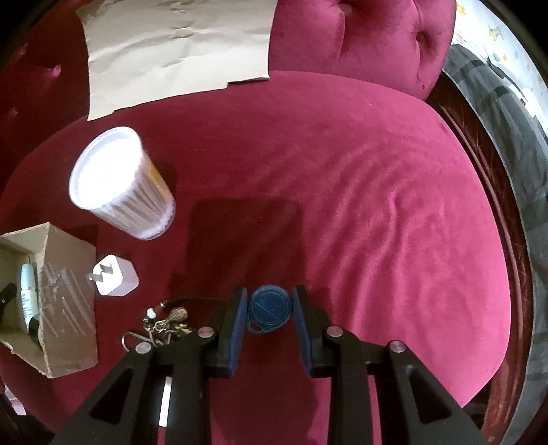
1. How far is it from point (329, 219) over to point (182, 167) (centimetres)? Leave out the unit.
14.9
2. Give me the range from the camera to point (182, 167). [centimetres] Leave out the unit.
18.6
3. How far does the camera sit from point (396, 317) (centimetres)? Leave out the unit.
15.7
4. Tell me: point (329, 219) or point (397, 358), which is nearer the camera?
point (397, 358)
